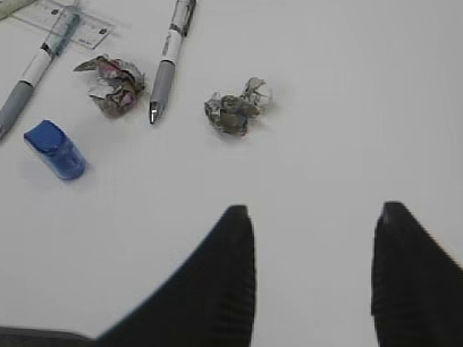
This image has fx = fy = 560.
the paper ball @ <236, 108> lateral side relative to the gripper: left
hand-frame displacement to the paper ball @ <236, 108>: left 4.7 cm / down 9.1 cm / forward 25.5 cm
